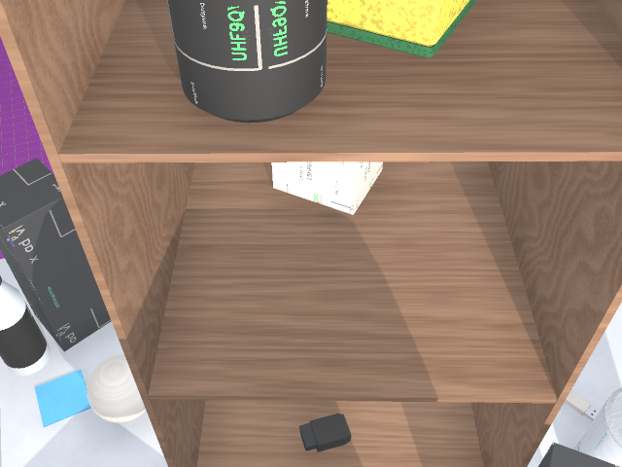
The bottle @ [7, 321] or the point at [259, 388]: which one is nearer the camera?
point at [259, 388]
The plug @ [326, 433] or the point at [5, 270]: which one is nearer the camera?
plug @ [326, 433]
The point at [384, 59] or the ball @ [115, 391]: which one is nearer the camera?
point at [384, 59]
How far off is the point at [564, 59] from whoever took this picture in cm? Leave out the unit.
32.4
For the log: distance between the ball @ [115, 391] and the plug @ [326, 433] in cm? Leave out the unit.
20.6
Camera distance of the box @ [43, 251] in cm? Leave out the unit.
60.3
